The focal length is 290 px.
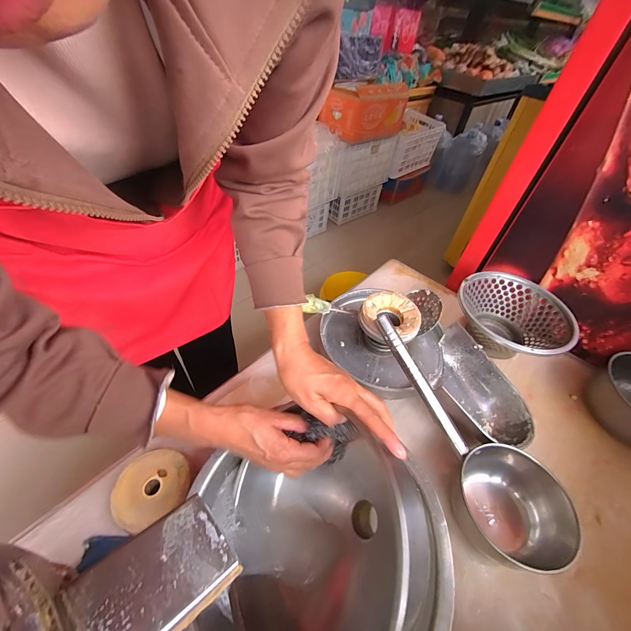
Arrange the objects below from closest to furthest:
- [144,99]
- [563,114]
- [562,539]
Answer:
[144,99]
[562,539]
[563,114]

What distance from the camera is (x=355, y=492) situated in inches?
15.26

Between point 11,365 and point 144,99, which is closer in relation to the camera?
point 144,99

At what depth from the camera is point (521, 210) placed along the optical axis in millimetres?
660

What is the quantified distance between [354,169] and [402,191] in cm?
73.4

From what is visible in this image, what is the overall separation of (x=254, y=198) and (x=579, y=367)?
74.4 cm

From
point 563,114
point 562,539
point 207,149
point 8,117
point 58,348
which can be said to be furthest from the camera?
point 563,114

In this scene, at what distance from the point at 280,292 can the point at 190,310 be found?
12.22 inches

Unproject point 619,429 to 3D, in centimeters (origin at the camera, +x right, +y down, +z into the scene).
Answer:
(54.7, 20.6, 53.0)

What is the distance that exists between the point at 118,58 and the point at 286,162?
15.6 centimetres

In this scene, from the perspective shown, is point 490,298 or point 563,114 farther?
point 490,298

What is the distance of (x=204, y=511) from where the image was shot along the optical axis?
17.1 cm

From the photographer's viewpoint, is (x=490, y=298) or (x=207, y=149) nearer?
(x=207, y=149)

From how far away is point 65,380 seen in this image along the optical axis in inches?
10.55

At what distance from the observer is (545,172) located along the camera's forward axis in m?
0.606

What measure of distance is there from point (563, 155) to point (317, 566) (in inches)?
32.04

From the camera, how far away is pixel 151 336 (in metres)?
0.535

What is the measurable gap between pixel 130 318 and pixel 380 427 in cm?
43.4

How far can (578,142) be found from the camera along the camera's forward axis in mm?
547

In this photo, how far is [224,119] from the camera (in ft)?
0.544

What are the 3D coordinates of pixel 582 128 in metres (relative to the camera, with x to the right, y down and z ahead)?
(0.484, -0.339, 0.535)

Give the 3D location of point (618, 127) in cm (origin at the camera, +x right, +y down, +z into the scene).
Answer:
(51.2, -31.7, 49.8)

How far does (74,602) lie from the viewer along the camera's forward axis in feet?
0.435
